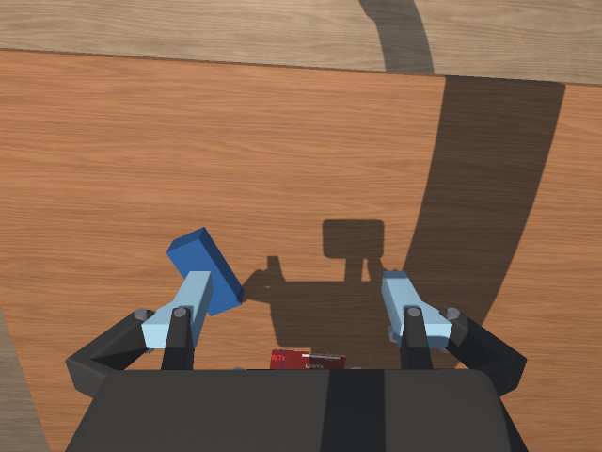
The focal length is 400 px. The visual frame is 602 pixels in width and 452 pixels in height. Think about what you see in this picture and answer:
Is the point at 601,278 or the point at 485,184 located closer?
the point at 485,184

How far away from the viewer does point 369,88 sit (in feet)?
1.077

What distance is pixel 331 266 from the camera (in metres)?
0.405

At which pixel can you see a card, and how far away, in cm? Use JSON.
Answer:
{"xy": [306, 360], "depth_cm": 46.1}

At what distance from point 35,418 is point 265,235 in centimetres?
204.4

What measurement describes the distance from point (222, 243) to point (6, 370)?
1840mm

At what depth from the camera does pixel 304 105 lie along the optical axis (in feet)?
1.096

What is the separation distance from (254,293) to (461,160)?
240 millimetres

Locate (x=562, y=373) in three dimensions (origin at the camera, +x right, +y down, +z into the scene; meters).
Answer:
(0.311, 0.176, 0.477)

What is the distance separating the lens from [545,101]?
13.18 inches

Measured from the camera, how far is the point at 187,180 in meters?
0.362

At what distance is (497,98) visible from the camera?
1.094ft

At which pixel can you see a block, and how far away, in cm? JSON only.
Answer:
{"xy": [207, 258], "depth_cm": 37.0}

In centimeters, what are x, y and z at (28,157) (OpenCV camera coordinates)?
(-23.9, -6.0, 35.1)

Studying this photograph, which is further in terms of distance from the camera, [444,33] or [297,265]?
[444,33]

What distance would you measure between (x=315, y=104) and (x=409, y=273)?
7.72 inches

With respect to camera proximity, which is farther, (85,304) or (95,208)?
(85,304)

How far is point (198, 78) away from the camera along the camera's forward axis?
323 millimetres

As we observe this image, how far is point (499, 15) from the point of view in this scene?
3.649ft
